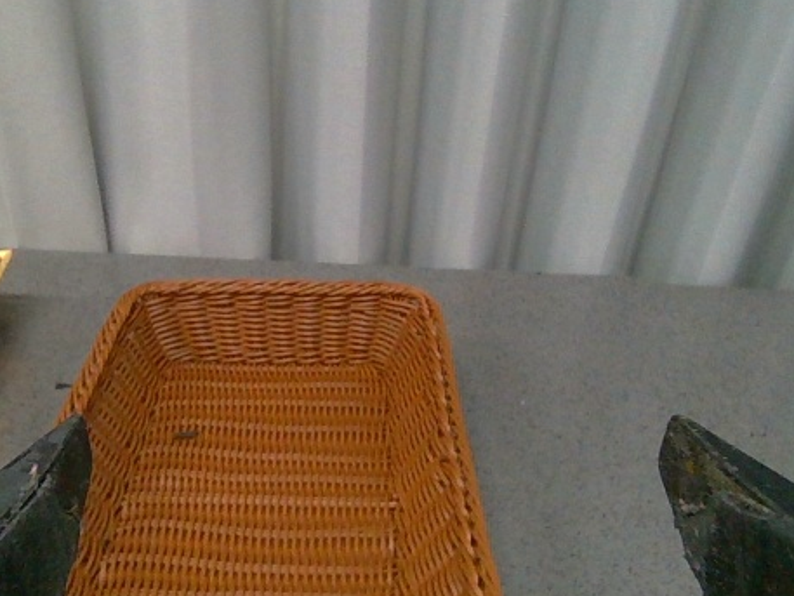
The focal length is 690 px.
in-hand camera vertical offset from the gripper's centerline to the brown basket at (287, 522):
27 centimetres down.
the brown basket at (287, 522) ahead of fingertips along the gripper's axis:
21 centimetres.
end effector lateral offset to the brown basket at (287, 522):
2 centimetres left.
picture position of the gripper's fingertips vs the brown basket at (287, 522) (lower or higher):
Higher.
